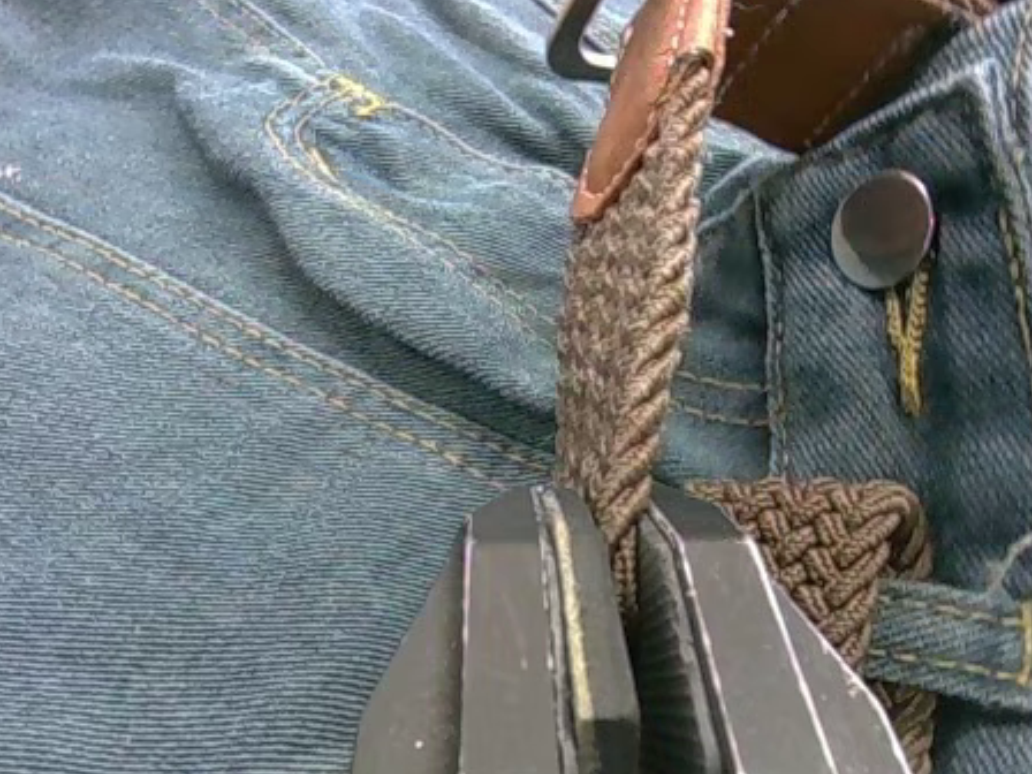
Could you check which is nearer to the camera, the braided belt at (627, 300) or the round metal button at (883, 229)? The braided belt
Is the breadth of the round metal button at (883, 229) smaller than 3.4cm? Yes
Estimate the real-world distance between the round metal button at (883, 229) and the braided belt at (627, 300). 5.8cm
